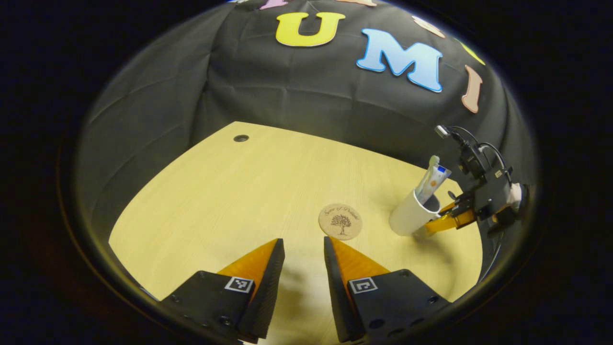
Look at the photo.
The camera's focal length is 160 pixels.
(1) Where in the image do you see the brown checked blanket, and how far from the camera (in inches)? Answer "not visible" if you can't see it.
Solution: not visible
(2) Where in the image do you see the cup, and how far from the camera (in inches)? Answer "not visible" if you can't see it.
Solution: (411, 218), 10.3 inches
